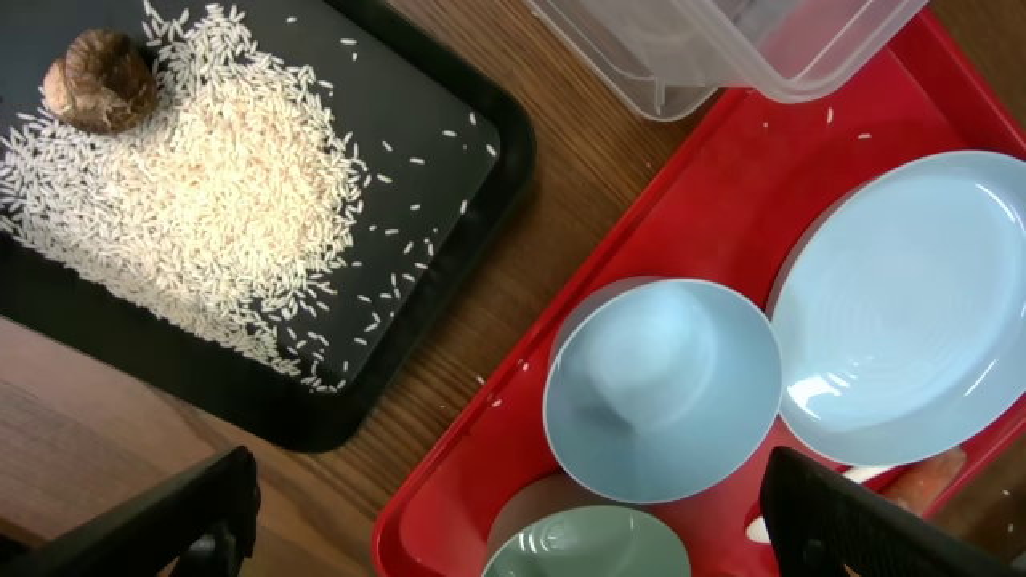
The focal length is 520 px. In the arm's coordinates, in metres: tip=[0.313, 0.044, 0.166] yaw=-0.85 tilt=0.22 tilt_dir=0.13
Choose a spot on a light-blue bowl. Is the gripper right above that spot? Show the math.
Light-blue bowl: at (664, 387)
Going straight down, the gripper lands at: (470, 269)
Offset right in the picture ≈ 0.111 m
Offset up in the picture ≈ -0.074 m
Picture right, in the arm's axes = (cos(yaw), sin(yaw)) = (cos(-0.85), sin(-0.85)) = (0.660, -0.751)
Picture up, in the arm's axes = (-sin(yaw), cos(yaw)) = (0.751, 0.660)
Move = offset right * picture right + offset up * picture up = 0.111 * (0.660, -0.751) + (-0.074) * (0.751, 0.660) = (0.018, -0.132) m
Target = tip + move = (0.313, 0.044) + (0.018, -0.132) = (0.331, -0.088) m
Distance to move = sqrt(0.018^2 + (-0.132)^2) = 0.133 m
Lined up (within 0.02 m)? 0.133 >= 0.02, so no
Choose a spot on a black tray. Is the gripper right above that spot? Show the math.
Black tray: at (411, 90)
Going straight down, the gripper lands at: (470, 269)
Offset right in the picture ≈ -0.026 m
Offset up in the picture ≈ 0.081 m
Picture right, in the arm's axes = (cos(yaw), sin(yaw)) = (cos(-0.85), sin(-0.85)) = (0.660, -0.751)
Picture up, in the arm's axes = (-sin(yaw), cos(yaw)) = (0.751, 0.660)
Move = offset right * picture right + offset up * picture up = -0.026 * (0.660, -0.751) + 0.081 * (0.751, 0.660) = (0.044, 0.073) m
Target = tip + move = (0.313, 0.044) + (0.044, 0.073) = (0.357, 0.117) m
Distance to move = sqrt(0.044^2 + 0.073^2) = 0.085 m
Lined up (within 0.02 m)? 0.085 >= 0.02, so no
